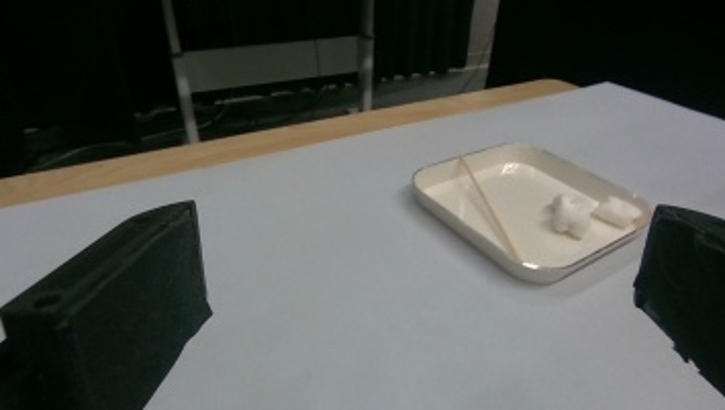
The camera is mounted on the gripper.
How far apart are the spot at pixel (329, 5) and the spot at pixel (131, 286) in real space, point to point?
approx. 1996mm
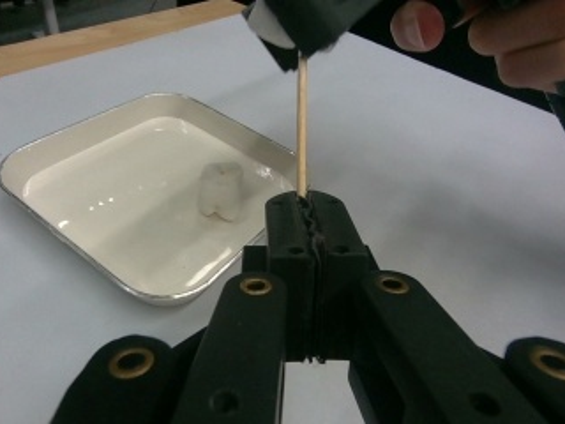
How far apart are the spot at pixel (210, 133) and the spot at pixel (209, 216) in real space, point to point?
approx. 88mm
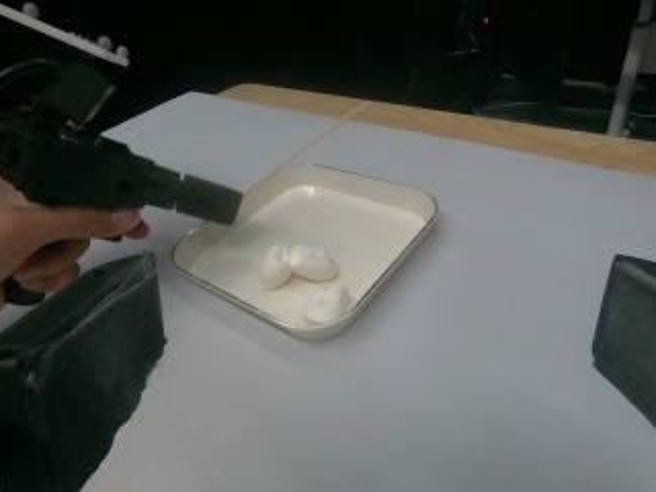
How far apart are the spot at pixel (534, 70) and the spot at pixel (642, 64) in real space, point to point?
approx. 385mm
